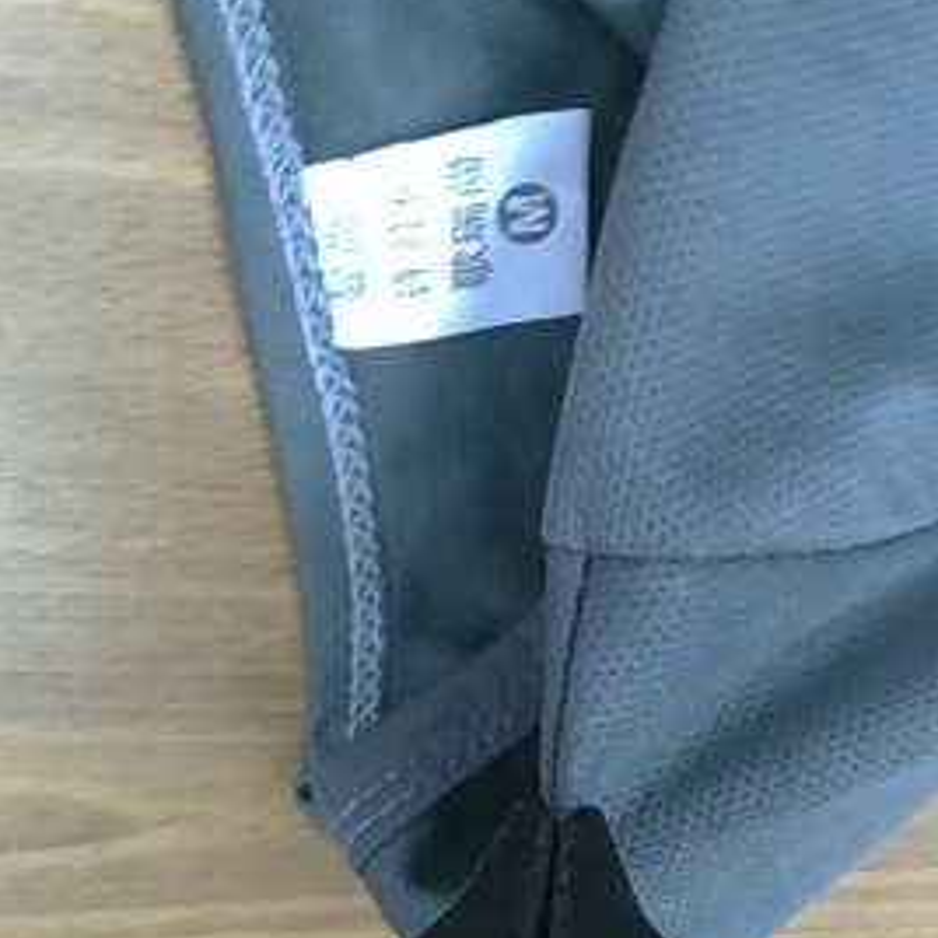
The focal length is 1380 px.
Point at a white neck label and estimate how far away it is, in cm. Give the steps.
Location: (453, 236)
Edges: (320, 255), (585, 208)
Span in pixels = sqrt((585 - 320)^2 + (255 - 208)^2) = 269 px
Physical span: about 3.0 cm
Distance from the camera = focal length * physical span / span in pixels = 1380 * 3.0 / 269 = 15.4 cm
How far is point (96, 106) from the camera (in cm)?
14.5
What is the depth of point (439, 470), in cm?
16.7
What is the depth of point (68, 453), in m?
0.16
